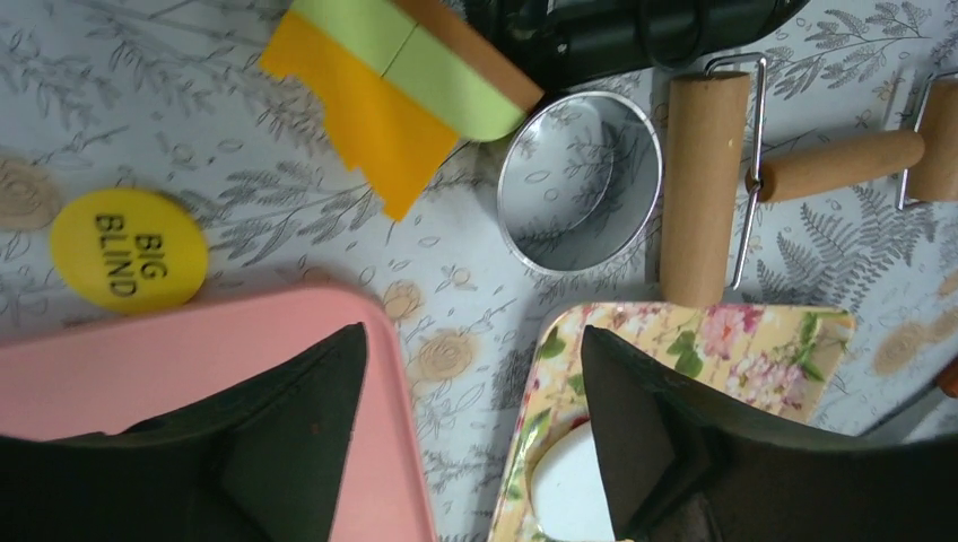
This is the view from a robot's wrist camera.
(1) If you had to point to where the wooden double roller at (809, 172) is, would you point left or right of centre?
Solution: right
(2) To back away from the wooden rolling pin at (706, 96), should the gripper move toward the right or left side of the image?
Solution: left
